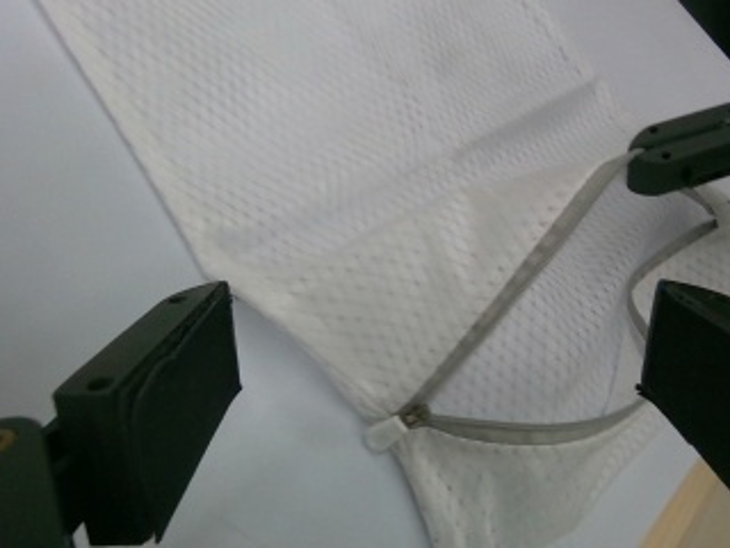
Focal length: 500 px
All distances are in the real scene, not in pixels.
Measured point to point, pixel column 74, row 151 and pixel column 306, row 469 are 16.4 centimetres apart.
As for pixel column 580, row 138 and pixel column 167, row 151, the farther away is pixel column 580, row 138.
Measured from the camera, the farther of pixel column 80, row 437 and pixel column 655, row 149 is pixel column 655, row 149.
